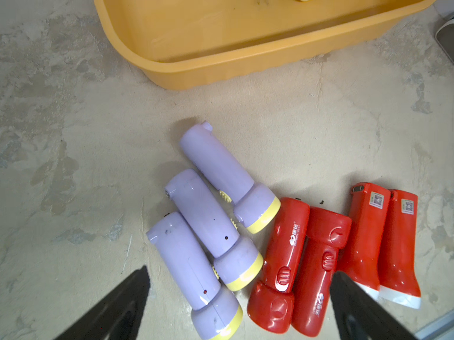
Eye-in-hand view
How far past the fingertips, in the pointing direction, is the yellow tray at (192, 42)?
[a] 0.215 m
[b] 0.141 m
a
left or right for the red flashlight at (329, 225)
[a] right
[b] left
a
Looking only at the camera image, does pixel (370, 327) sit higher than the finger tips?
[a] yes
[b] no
b
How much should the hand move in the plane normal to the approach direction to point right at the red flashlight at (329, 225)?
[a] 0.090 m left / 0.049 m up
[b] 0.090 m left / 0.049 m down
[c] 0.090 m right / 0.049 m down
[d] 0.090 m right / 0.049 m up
c
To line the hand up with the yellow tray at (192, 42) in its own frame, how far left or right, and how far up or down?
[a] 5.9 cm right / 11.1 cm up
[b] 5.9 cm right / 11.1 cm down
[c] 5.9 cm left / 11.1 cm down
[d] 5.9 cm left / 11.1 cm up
d
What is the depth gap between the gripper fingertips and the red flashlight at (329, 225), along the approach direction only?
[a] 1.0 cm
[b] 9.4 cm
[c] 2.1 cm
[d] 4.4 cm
b
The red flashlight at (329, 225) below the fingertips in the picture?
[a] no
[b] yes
a
